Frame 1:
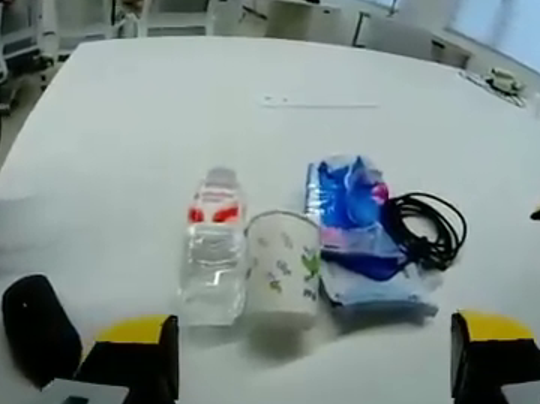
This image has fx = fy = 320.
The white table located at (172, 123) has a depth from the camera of 47.6 centimeters.
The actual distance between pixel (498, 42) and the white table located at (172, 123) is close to 271.7 centimeters.
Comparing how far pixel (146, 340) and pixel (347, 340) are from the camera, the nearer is pixel (146, 340).
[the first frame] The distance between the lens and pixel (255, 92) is 61.8 centimeters.
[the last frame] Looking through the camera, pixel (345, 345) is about 23.9 centimeters away.
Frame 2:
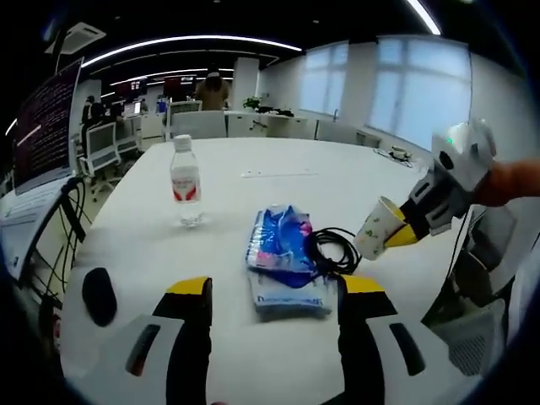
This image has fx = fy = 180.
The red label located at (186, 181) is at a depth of 27.4 centimeters.
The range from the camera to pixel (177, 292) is 8.5 centimeters.
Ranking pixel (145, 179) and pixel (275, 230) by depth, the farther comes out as pixel (145, 179).
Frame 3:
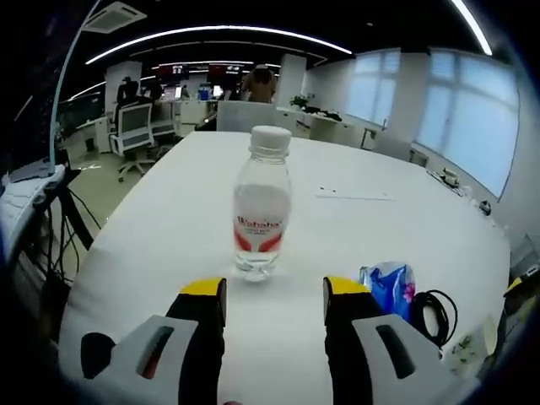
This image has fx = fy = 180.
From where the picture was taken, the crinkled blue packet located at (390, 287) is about 16.9 centimeters away.
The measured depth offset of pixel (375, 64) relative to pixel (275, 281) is 231.1 centimeters.
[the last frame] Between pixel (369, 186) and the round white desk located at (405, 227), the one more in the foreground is the round white desk located at (405, 227).
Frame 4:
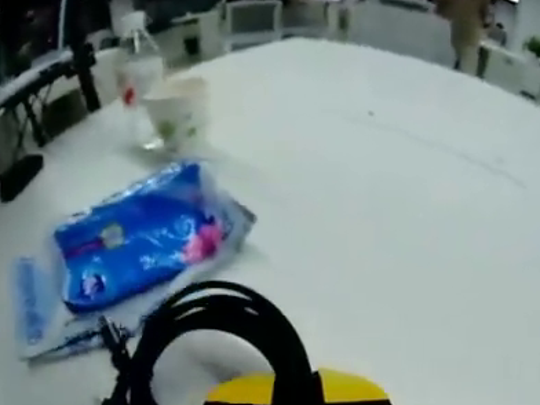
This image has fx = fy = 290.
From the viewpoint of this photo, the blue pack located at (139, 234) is 20.3 centimeters away.
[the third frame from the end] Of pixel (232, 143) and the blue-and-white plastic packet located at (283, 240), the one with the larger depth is pixel (232, 143).
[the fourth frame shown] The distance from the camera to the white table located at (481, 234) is 20.6 centimeters.
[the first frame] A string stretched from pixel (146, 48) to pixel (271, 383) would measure 90.2 centimeters.
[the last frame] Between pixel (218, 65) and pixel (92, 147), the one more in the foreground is pixel (92, 147).
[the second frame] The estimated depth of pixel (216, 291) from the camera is 21.9 centimeters.
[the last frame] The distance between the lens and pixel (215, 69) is 64.2 centimeters.
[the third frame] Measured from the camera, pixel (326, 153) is 74.7 centimeters away.
